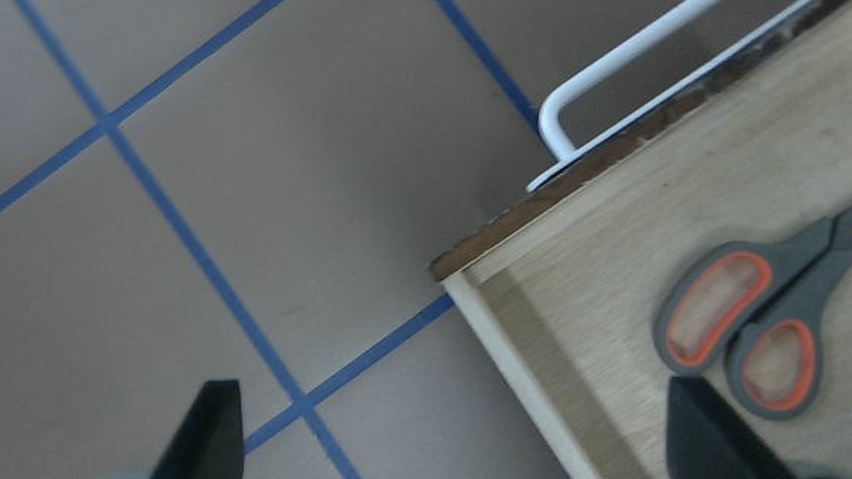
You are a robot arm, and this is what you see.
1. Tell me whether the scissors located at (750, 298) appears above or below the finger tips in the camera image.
above
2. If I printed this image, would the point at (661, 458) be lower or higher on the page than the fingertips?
lower
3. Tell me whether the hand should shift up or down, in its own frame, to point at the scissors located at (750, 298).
down
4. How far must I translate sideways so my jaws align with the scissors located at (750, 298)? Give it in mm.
right 158
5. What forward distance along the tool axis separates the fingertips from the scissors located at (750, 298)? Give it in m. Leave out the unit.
0.171
